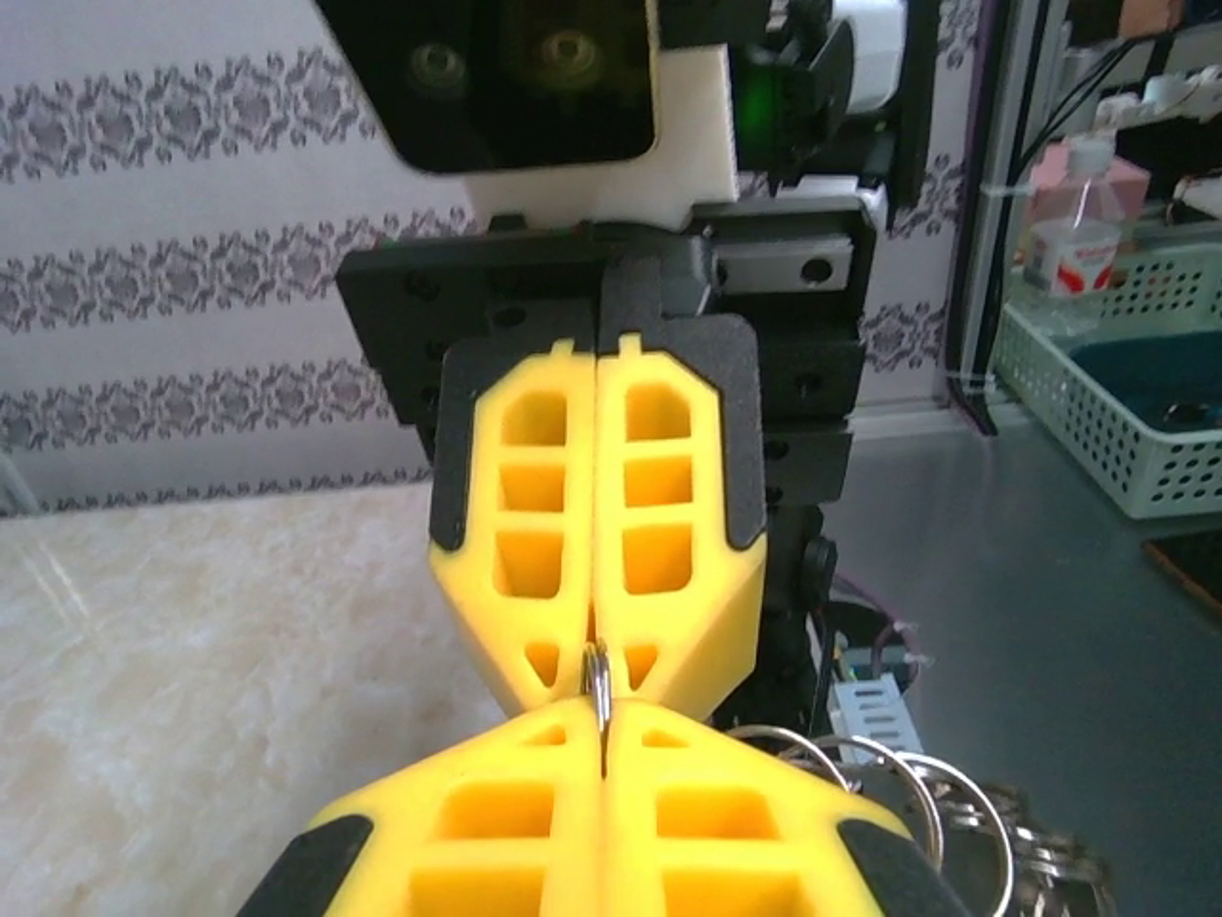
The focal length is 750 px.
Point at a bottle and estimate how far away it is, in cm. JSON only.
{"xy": [1079, 214], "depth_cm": 63.7}
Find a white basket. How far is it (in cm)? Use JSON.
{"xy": [1156, 472], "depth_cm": 53.9}
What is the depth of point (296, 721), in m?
0.51
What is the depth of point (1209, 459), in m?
0.53
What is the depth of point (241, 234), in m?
0.67
